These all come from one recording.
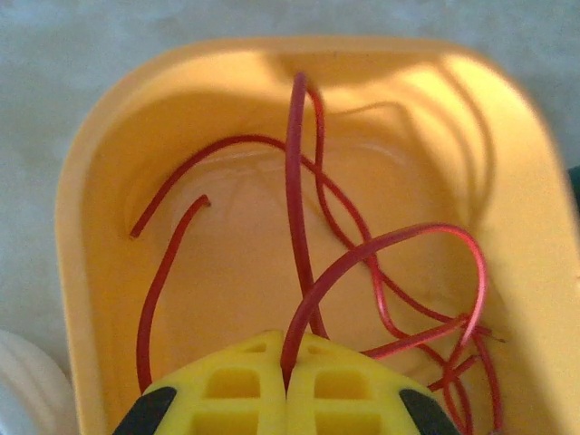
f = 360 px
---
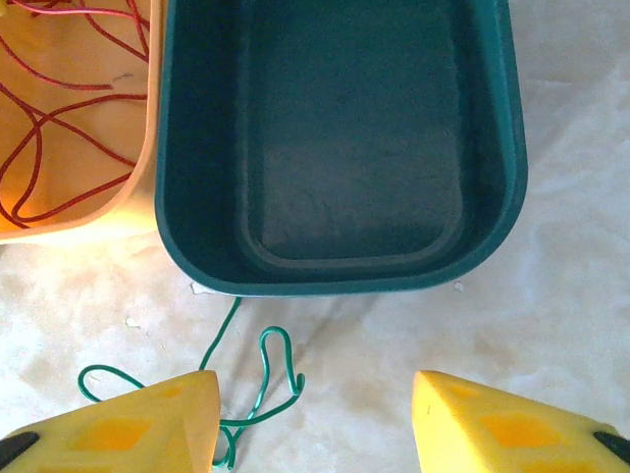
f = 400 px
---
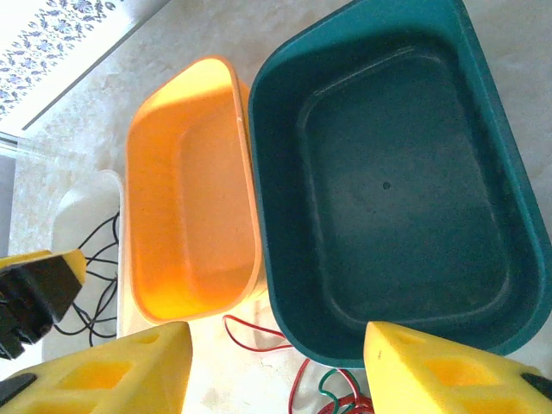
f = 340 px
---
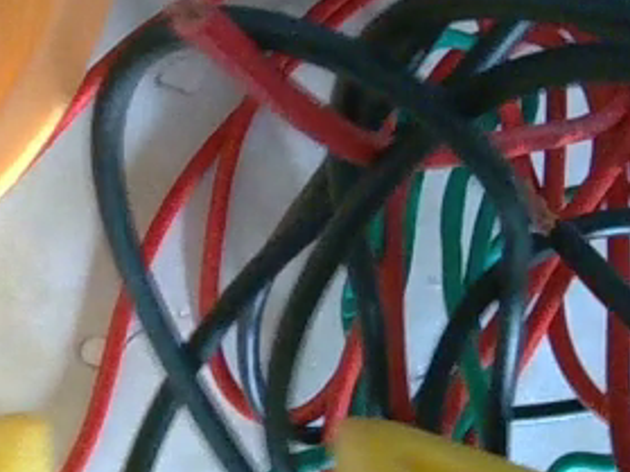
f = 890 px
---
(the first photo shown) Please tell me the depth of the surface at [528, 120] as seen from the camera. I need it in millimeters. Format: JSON {"estimate_mm": 128}
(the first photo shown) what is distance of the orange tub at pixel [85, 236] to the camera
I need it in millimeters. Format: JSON {"estimate_mm": 82}
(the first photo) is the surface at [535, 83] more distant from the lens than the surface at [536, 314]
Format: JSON {"estimate": true}
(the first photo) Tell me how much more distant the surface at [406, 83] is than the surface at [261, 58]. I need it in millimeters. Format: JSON {"estimate_mm": 31}
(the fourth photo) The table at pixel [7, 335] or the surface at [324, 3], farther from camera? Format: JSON {"estimate": "surface at [324, 3]"}
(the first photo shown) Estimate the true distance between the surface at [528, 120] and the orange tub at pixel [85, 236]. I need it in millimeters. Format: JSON {"estimate_mm": 148}
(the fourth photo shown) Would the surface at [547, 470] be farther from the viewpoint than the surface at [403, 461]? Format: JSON {"estimate": true}
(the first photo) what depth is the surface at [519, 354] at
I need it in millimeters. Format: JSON {"estimate_mm": 149}
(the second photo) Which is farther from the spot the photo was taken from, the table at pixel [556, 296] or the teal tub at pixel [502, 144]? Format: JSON {"estimate": "table"}
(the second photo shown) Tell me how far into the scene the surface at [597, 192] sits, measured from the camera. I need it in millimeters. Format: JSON {"estimate_mm": 204}
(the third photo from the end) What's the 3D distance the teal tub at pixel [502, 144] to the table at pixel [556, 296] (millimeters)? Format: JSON {"estimate_mm": 88}
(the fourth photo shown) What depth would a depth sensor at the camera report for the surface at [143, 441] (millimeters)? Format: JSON {"estimate_mm": 148}
